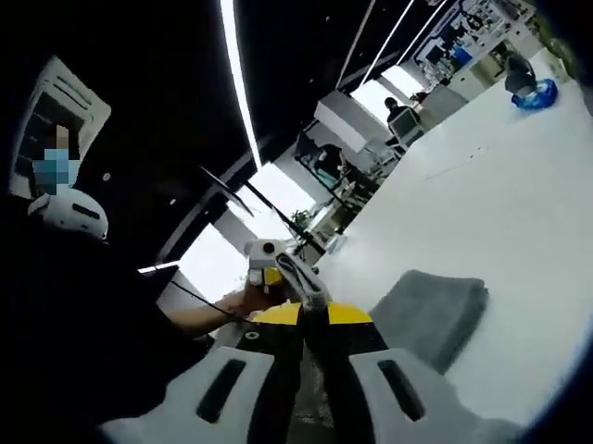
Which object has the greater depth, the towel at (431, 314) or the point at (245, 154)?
the point at (245, 154)
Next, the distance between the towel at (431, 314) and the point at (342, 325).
approx. 0.20 m
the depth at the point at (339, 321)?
approx. 0.09 m
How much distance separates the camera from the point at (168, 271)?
approx. 4.27 m
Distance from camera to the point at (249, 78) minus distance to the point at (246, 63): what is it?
approx. 0.31 m
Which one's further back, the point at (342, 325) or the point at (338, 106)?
the point at (338, 106)
